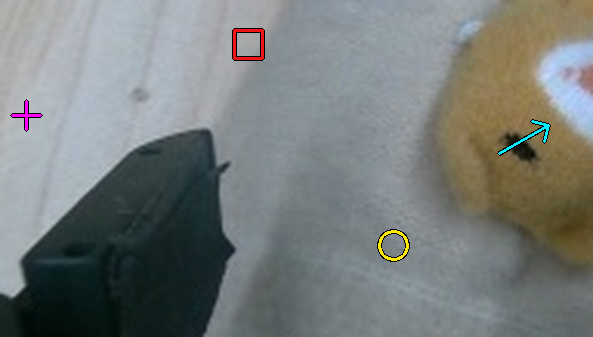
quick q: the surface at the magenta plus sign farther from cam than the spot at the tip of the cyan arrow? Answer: Yes.
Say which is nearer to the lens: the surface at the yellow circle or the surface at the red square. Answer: surface at the yellow circle
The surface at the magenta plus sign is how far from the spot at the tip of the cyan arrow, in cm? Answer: 12.3
